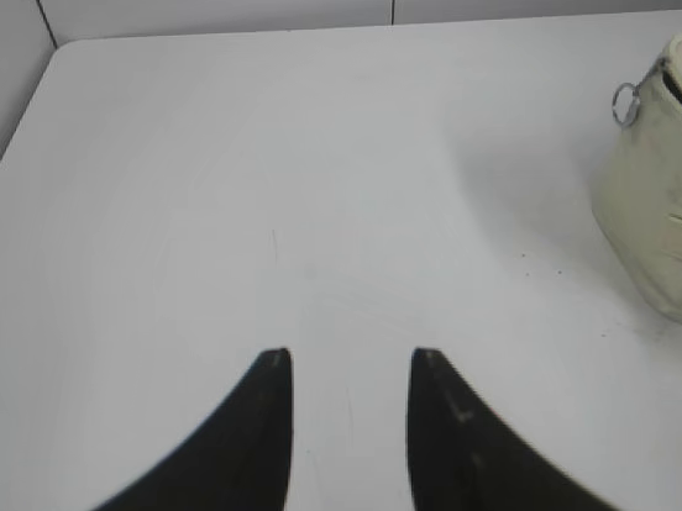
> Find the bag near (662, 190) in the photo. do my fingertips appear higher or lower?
lower
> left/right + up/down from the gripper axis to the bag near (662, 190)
right by 0.208m / down by 0.044m
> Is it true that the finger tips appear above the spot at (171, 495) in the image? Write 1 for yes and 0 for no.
1
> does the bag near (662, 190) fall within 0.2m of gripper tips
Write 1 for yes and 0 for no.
0
